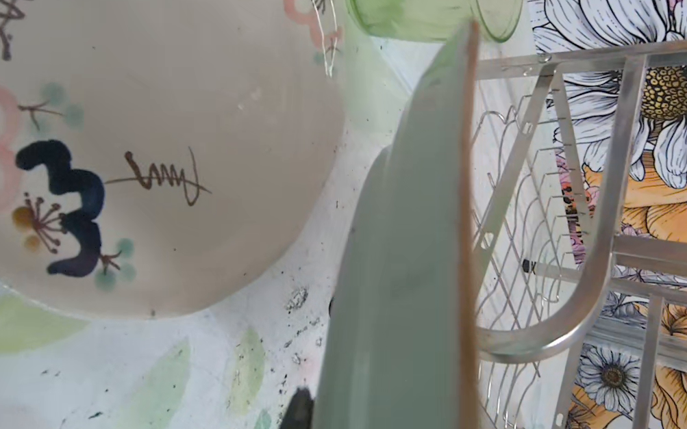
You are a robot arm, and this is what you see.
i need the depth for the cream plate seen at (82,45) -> approx. 17.3cm
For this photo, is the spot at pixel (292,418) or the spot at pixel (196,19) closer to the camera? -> the spot at pixel (292,418)
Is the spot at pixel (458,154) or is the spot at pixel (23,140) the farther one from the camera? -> the spot at pixel (23,140)
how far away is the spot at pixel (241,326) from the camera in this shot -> approx. 25.4cm
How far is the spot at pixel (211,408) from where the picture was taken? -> approx. 24.7cm
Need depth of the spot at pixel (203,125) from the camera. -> approx. 21.8cm
